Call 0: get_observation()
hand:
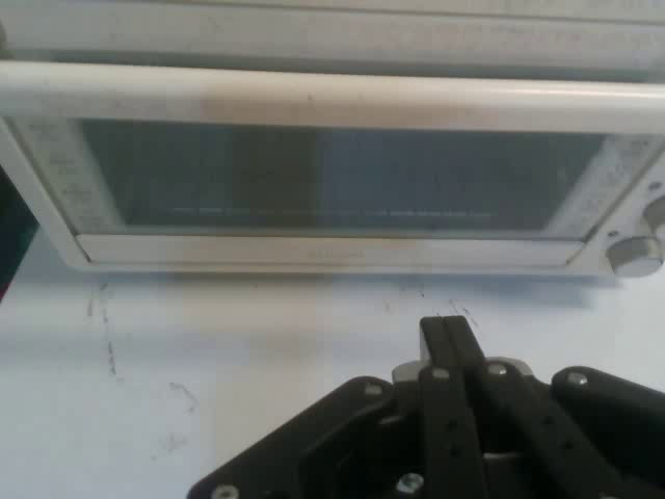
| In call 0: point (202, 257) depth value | 19.8 inches. |
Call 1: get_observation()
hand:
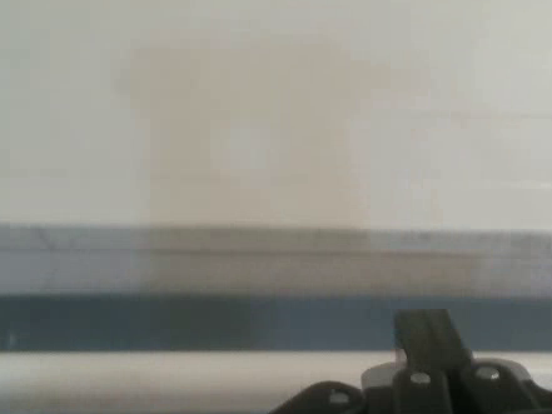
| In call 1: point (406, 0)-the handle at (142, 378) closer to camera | The handle at (142, 378). |
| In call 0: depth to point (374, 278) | 22.1 inches. |
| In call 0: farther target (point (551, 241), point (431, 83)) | Point (551, 241). |
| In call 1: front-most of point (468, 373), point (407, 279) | Point (468, 373). |
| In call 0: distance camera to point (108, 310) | 20.9 inches. |
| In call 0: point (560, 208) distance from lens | 18.0 inches. |
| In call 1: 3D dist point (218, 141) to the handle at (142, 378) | 3.7 inches. |
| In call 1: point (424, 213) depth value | 10.9 inches. |
